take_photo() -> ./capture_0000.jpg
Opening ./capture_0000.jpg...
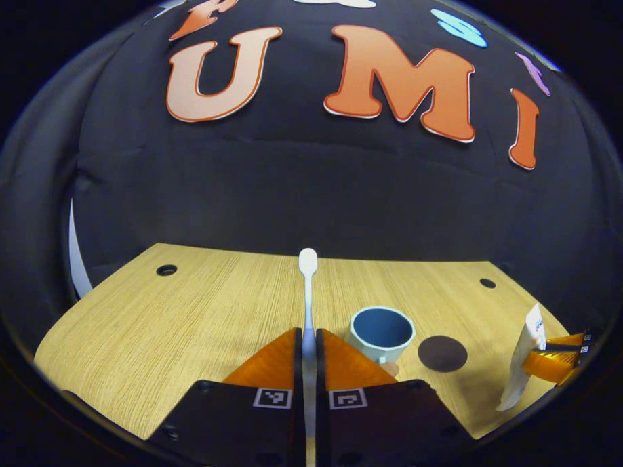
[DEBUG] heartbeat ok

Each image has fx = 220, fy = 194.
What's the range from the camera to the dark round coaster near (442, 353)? 26.0 centimetres from the camera.
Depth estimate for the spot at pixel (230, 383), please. Roughly 6.1 centimetres.
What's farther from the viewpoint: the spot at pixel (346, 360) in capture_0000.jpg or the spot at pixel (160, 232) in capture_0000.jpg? The spot at pixel (160, 232) in capture_0000.jpg, I'd say.
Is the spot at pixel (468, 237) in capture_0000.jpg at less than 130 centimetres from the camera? yes
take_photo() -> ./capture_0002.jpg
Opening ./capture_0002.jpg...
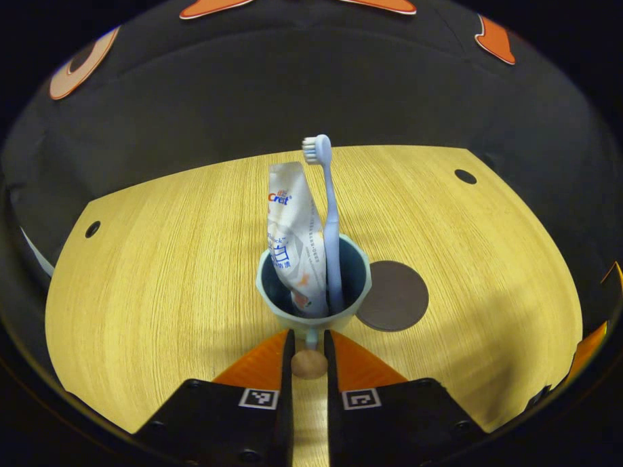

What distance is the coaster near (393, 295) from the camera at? Its depth is about 23.0 centimetres.
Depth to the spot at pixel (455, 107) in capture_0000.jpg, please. Estimated at 36.7 centimetres.
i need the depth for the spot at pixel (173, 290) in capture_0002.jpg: I'd say 23.6 centimetres.
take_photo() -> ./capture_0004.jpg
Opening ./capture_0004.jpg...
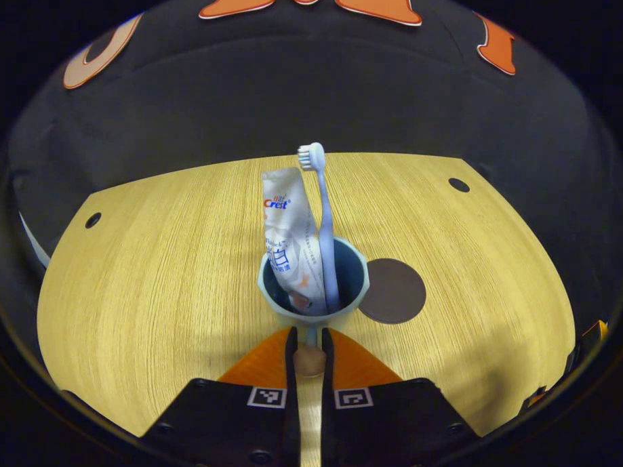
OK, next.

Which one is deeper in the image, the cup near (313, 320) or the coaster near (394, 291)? My answer is the coaster.
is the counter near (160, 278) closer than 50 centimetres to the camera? yes
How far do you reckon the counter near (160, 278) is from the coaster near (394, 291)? Just about 31.5 centimetres.
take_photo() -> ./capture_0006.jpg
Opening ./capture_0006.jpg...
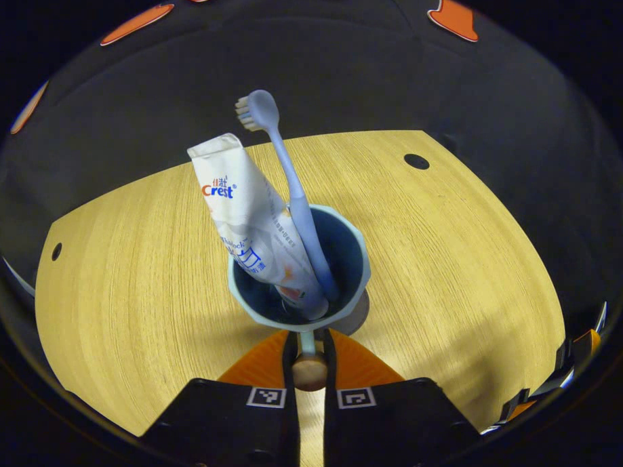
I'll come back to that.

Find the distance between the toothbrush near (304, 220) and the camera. The depth is 11.2 centimetres.
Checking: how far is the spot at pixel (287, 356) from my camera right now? I'd estimate 8.9 centimetres.
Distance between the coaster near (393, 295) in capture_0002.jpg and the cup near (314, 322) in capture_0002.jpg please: Somewhere around 13.4 centimetres.
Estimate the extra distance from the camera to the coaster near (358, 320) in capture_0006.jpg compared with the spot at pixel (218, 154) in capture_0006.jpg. Estimated 12.7 centimetres.
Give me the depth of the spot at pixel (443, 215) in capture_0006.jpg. 29.6 centimetres, roughly.
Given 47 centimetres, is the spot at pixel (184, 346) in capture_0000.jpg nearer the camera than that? yes
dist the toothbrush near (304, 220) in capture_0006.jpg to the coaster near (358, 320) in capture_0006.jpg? ~15.1 centimetres
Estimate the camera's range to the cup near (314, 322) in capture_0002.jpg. Roughly 13.4 centimetres.
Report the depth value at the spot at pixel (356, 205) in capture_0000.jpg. That's 50.9 centimetres.
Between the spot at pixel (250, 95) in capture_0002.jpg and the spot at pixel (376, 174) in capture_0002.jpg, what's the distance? Best guess: 28.1 centimetres.
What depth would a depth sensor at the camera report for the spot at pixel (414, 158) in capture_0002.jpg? It's about 43.2 centimetres away.
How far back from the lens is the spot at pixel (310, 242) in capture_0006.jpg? The depth is 11.6 centimetres.
